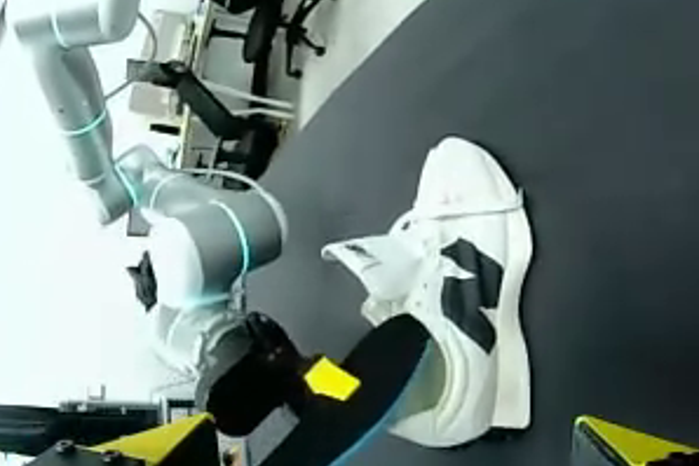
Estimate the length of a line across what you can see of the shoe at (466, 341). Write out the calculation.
Real span ≈ 21.3 cm
Opposite edges: (415, 206), (500, 429)
Span in pixels = √((500 - 415)² + (429 - 206)²) = 239 px
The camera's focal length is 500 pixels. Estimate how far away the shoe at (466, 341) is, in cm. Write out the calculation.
Depth = focal length × real span / span in pixels = 500 × 21.3 / 239 = 44.6 cm
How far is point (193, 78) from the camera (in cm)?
241.5
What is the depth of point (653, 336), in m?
0.323
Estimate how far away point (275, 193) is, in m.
1.054
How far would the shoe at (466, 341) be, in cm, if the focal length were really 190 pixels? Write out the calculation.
Depth = focal length × real span / span in pixels = 190 × 21.3 / 239 = 16.9 cm
